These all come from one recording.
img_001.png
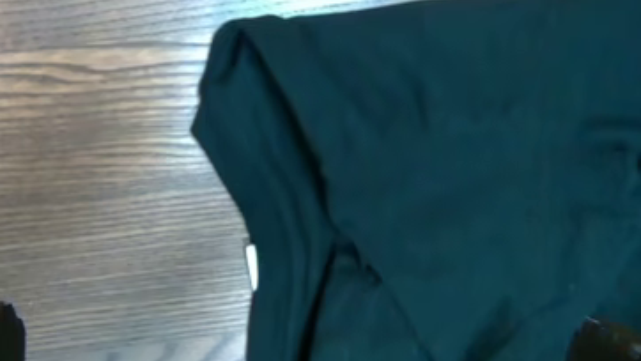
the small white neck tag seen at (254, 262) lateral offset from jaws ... Left by 0.025 m
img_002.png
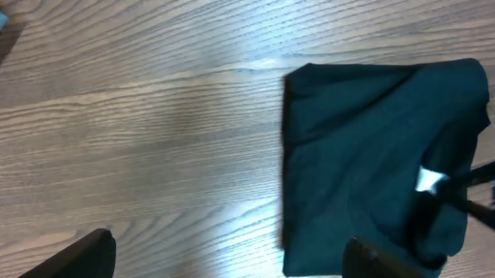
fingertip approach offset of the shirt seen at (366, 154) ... 0.251 m
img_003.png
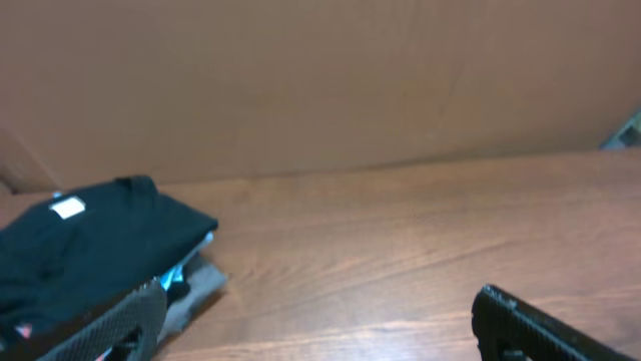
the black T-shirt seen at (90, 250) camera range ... 0.388 m
